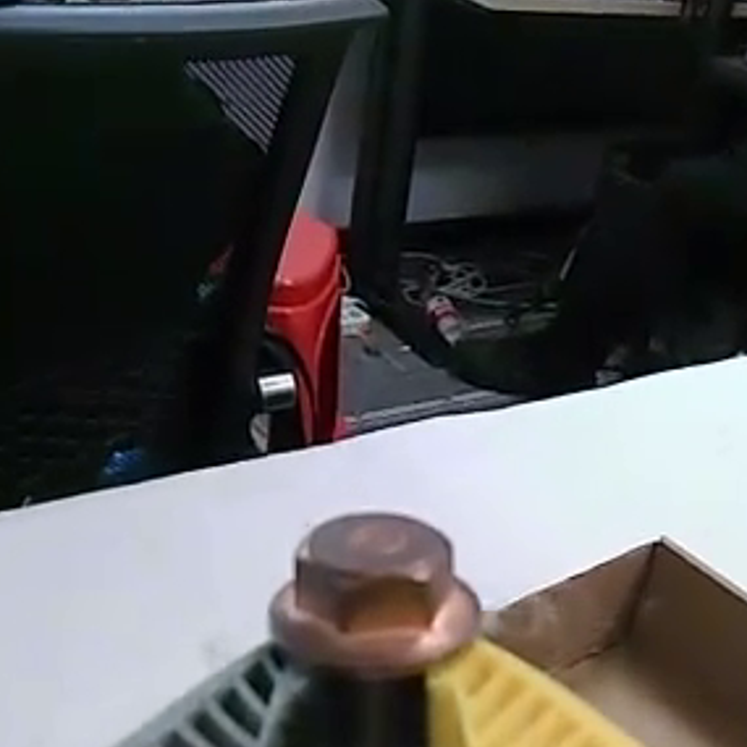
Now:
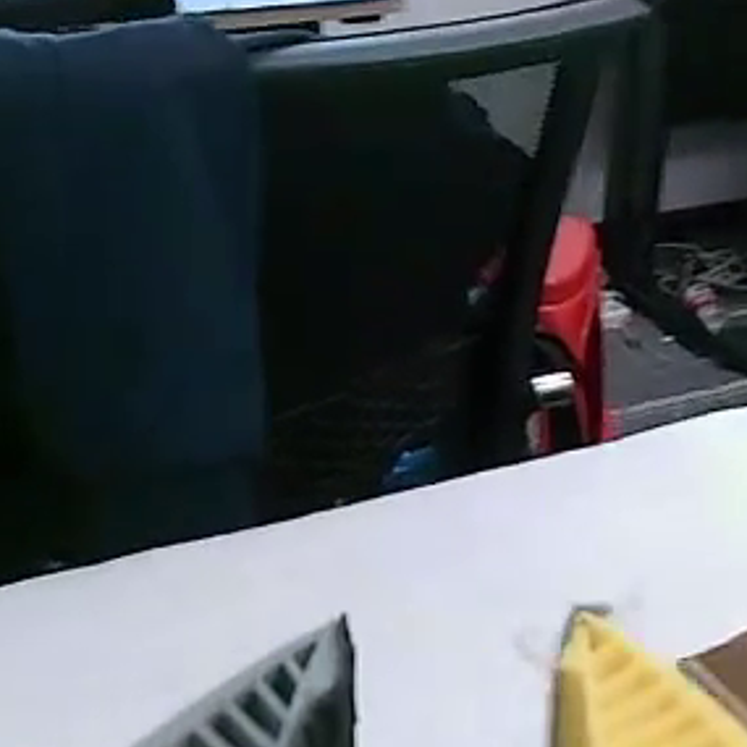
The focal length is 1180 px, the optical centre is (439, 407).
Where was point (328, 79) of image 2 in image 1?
[43, 47]
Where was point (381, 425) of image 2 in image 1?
[98, 418]
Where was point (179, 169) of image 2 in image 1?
out of view
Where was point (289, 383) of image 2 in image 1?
out of view
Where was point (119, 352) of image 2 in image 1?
out of view
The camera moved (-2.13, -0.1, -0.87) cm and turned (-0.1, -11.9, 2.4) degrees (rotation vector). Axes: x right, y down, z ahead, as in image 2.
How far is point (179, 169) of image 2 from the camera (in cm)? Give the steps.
In image 1: out of view, so can't triangulate
Depth ~ 68.6 cm
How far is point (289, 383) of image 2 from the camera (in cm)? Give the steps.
In image 1: out of view, so can't triangulate
Depth ~ 87.2 cm
